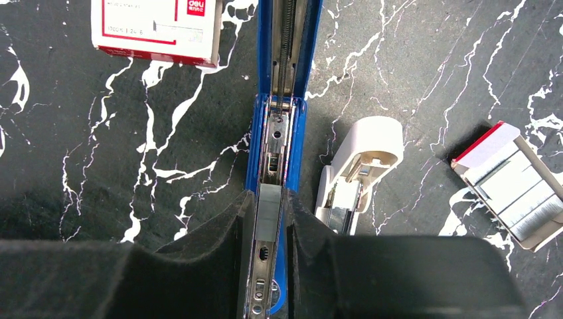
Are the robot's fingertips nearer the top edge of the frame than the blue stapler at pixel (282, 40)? No.
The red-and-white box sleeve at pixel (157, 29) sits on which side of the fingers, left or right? Left.
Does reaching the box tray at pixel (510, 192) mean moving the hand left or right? Right.
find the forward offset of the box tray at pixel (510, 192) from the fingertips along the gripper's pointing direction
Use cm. Around 1.6 cm.
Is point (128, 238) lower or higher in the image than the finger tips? Lower.
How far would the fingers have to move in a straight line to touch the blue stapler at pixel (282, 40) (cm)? Around 7.5 cm.
